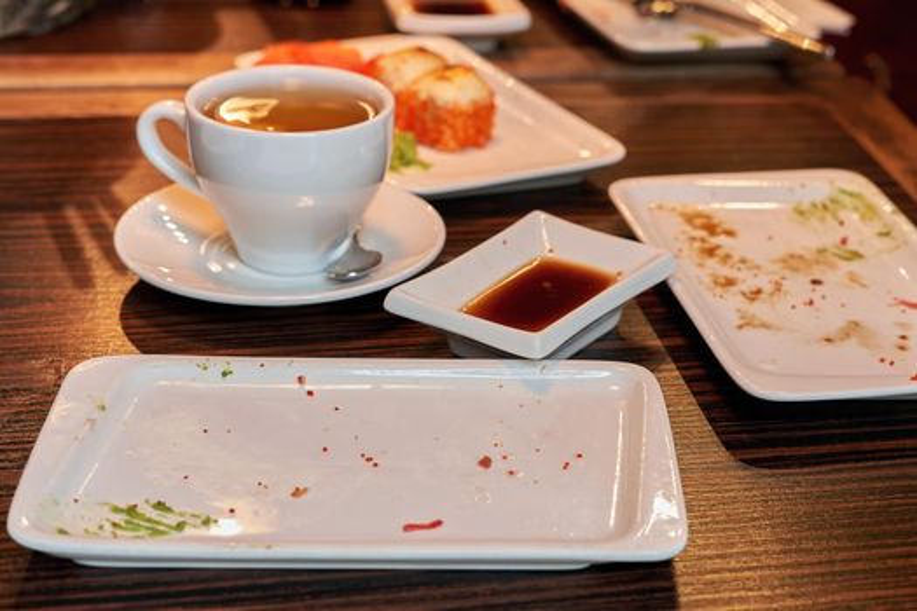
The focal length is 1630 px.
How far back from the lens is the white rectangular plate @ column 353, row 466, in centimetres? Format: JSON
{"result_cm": 60.7}

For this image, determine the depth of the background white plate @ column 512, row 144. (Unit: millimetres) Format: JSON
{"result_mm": 898}

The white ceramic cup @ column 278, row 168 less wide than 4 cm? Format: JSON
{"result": false}

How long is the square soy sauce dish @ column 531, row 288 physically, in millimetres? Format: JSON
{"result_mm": 125}

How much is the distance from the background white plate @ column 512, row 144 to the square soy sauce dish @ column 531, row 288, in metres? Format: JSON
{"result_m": 0.205}

